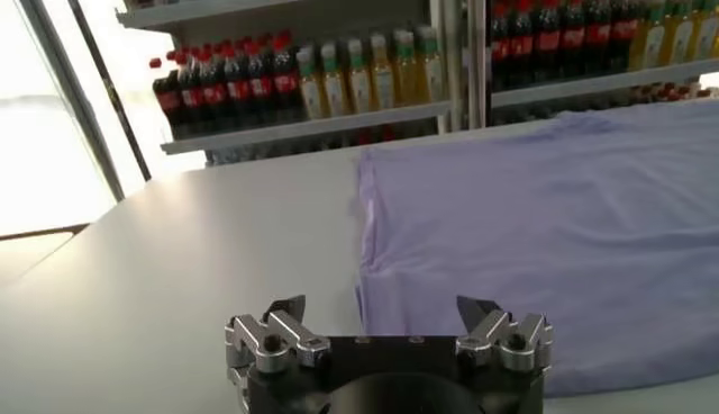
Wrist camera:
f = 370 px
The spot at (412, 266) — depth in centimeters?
31.9 cm
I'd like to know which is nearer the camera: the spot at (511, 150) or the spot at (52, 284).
the spot at (52, 284)
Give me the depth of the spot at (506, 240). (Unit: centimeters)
33.3 cm
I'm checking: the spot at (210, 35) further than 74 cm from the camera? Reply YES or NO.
YES
